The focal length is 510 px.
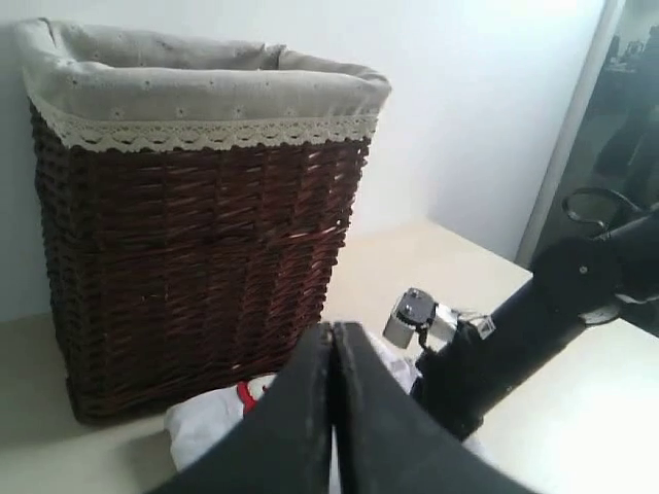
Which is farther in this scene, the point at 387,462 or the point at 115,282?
the point at 115,282

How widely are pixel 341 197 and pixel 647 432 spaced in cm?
48.8

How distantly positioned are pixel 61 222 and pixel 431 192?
0.835 m

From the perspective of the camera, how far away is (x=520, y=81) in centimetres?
117.5

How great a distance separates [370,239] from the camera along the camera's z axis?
40.65 inches

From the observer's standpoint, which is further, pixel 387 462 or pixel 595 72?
pixel 595 72

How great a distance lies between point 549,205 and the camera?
151.9 centimetres

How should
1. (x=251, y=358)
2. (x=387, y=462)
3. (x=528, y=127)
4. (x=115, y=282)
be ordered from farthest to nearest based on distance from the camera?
(x=528, y=127) > (x=251, y=358) > (x=115, y=282) > (x=387, y=462)

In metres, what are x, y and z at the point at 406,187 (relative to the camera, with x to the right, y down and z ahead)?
(0.166, -0.077, 1.066)

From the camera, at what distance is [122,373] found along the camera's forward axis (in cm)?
49.9

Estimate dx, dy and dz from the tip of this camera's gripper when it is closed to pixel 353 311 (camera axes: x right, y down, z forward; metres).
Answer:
(0.039, 0.103, 0.665)

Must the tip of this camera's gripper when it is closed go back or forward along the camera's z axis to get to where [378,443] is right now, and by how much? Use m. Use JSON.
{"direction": "back", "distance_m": 0.050}

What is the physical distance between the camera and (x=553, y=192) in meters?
1.505

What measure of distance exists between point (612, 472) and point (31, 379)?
2.135 feet

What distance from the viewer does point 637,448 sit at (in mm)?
606

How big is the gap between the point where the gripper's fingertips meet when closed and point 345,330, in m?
0.014

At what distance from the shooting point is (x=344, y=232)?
22.41 inches

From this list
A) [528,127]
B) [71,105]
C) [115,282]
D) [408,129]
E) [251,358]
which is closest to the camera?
[71,105]

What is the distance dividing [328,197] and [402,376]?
260 millimetres

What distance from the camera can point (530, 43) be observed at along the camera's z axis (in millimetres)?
1136

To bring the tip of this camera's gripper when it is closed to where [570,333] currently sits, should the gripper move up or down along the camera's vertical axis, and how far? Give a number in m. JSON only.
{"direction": "down", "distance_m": 0.060}

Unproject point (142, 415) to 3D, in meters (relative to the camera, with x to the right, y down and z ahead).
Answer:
(-0.196, 0.203, 0.543)

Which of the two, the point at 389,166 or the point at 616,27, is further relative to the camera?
the point at 616,27

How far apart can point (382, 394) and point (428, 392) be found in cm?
44.3

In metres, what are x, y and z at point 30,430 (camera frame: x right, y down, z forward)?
(-0.294, 0.204, 0.506)

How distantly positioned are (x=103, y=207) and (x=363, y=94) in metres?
0.250

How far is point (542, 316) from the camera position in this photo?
43.5 cm
